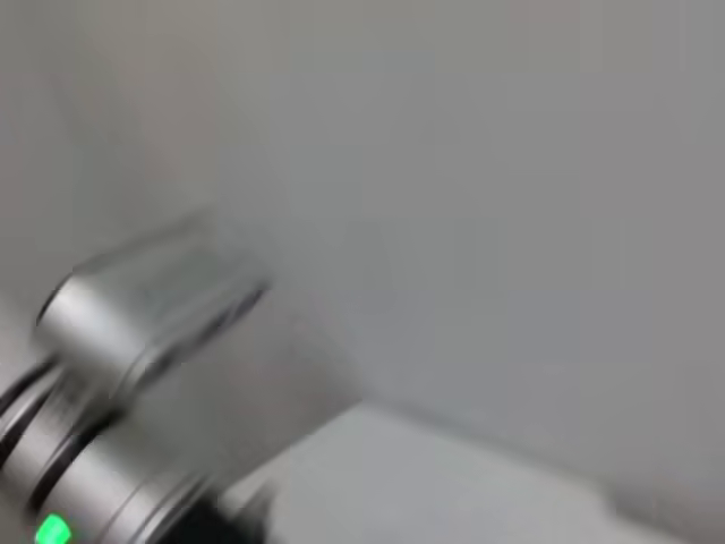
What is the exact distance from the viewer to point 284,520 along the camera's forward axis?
67.3cm

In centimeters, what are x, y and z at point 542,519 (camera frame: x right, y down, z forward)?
(13.5, 19.3, 54.2)

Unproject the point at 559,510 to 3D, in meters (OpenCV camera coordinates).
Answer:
(0.149, 0.187, 0.545)

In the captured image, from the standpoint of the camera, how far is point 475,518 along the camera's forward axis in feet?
1.875

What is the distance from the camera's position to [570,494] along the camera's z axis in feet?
1.829

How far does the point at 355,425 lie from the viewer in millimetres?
806

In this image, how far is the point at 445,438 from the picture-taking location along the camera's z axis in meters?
0.706

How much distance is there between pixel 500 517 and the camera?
0.561 metres

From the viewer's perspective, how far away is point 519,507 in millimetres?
564

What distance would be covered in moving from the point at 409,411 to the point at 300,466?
13.6cm

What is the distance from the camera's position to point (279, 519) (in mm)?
678

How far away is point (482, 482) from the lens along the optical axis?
24.20 inches

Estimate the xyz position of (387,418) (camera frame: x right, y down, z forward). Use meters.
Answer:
(0.020, 0.167, 0.789)

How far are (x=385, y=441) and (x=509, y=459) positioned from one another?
159mm
